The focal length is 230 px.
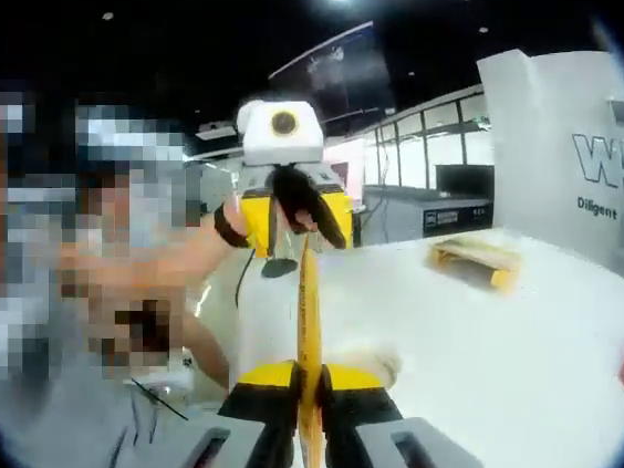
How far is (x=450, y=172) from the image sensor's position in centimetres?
334.6

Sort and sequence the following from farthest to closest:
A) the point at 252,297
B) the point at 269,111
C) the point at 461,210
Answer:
1. the point at 461,210
2. the point at 252,297
3. the point at 269,111

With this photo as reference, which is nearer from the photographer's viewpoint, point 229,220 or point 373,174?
point 229,220

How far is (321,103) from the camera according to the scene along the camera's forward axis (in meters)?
0.745

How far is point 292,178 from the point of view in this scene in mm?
217

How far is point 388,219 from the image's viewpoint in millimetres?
2765

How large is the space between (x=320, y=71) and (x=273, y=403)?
0.910 m

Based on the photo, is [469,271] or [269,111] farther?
[469,271]

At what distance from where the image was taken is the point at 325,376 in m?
0.092

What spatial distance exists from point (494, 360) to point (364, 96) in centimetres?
72.3

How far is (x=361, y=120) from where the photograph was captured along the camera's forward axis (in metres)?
0.658

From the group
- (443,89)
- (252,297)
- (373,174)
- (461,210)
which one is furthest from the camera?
(373,174)

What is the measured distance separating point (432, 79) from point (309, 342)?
402.9 cm

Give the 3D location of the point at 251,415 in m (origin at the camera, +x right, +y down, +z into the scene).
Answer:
(-0.019, 0.057, 0.056)

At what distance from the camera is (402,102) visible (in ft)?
12.479

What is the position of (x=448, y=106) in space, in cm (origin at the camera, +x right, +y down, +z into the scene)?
(238.6, -230.8, 317.0)

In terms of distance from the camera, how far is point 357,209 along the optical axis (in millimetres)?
740

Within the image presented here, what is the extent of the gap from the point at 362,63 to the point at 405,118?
15.606ft

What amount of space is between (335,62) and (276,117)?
655 mm

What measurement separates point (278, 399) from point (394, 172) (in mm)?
5711

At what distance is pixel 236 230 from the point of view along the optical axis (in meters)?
0.299

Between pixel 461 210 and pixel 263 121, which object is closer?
pixel 263 121

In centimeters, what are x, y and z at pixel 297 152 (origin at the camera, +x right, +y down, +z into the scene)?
(-1.4, -7.9, 21.7)
